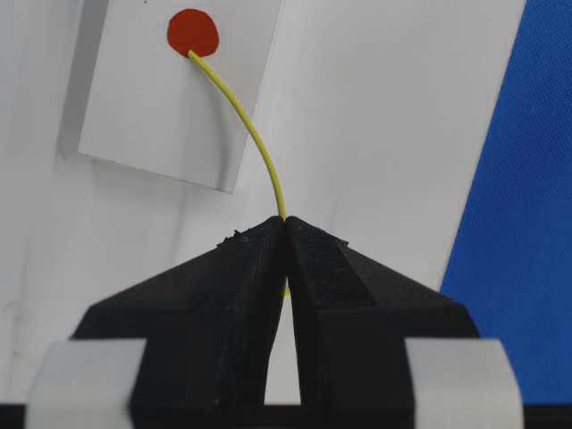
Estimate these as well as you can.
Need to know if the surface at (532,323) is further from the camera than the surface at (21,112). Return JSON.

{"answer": true}

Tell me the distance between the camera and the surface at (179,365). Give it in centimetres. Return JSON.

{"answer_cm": 6.6}

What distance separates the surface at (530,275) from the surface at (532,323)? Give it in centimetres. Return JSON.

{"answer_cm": 2.2}

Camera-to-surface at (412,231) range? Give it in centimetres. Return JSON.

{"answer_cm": 22.9}

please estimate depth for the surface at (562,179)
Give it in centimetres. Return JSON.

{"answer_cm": 23.0}

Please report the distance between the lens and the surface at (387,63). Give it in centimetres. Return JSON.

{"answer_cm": 21.3}

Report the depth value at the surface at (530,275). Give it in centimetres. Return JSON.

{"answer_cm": 23.8}

